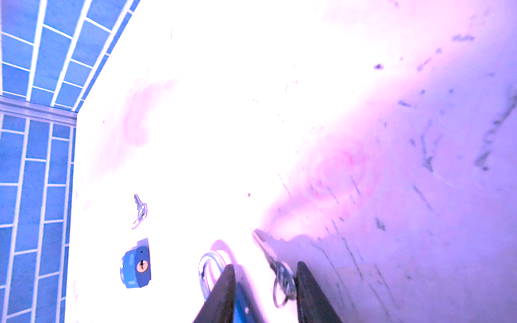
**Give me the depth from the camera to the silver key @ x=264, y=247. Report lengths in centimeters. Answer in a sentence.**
Along the camera's viewing axis, the silver key @ x=264, y=247 is 11.3 centimeters out.

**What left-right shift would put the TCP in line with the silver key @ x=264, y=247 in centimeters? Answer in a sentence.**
The side-to-side move that centers the gripper on the silver key @ x=264, y=247 is 0.2 centimeters right.

